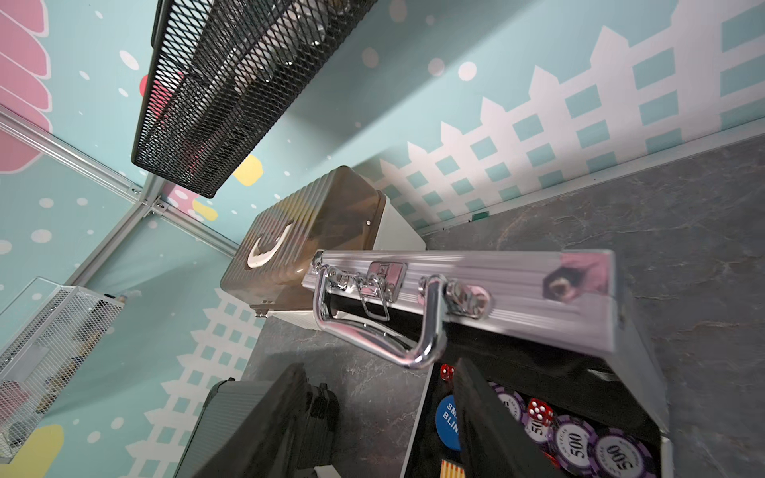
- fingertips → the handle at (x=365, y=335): 0.040 m.
